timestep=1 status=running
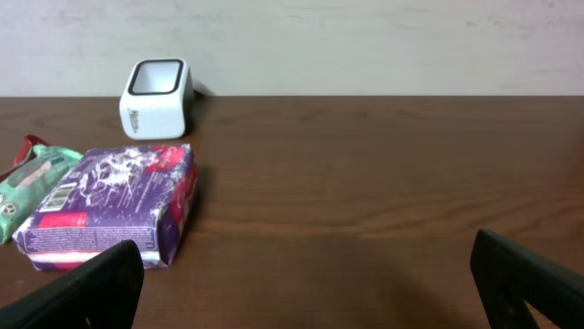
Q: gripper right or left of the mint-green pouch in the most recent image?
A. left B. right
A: B.
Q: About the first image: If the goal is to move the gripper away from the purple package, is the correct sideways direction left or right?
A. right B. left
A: A.
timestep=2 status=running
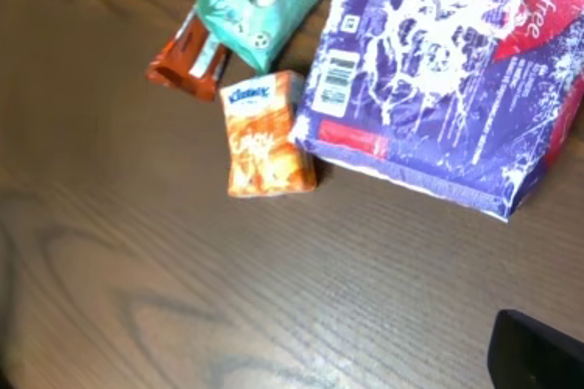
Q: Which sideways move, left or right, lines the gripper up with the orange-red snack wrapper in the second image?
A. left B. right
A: B.
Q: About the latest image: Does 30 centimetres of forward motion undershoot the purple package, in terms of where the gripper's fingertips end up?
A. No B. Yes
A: A.
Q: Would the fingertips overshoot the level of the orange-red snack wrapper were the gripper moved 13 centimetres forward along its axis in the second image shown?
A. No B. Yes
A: A.
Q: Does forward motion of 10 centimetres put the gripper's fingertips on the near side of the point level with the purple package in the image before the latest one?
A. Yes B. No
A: A.
